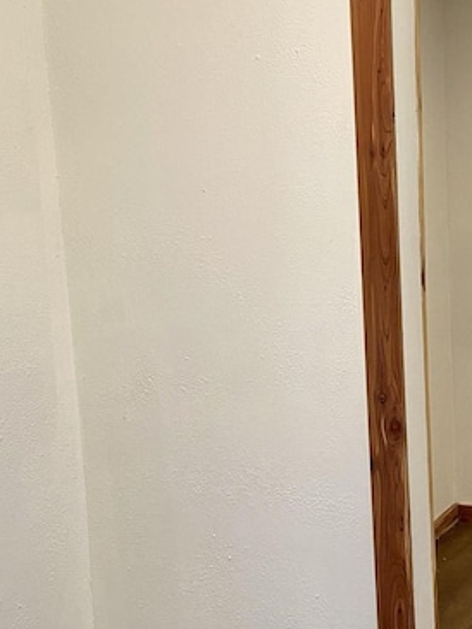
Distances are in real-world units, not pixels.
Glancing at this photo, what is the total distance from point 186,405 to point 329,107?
0.74 m

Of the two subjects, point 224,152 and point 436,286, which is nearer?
point 224,152

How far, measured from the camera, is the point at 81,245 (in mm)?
2603

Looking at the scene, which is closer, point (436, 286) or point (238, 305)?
point (238, 305)

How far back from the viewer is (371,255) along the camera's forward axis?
2.20m

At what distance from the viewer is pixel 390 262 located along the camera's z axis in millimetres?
2192

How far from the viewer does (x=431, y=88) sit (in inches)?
185

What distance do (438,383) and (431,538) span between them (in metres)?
2.44

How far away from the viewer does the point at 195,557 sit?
2553mm

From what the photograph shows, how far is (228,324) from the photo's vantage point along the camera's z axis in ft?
7.96

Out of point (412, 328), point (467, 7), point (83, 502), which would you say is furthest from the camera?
point (467, 7)

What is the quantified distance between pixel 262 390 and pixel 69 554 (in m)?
0.65

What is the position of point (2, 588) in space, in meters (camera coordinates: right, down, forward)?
(-0.50, 0.59, 2.45)

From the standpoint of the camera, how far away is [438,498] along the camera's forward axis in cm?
475

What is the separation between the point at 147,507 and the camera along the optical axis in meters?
2.61

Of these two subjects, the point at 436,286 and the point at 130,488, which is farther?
the point at 436,286

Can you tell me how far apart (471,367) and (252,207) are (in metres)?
2.71

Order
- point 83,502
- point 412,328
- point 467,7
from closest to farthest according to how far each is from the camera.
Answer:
1. point 412,328
2. point 83,502
3. point 467,7

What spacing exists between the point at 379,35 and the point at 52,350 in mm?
1030

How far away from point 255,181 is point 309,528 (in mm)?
743

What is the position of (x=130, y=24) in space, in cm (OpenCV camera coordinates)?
(-22, -62, 246)

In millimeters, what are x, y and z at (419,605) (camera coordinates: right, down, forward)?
(383, 611, 2293)

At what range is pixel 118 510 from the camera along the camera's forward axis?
8.70ft
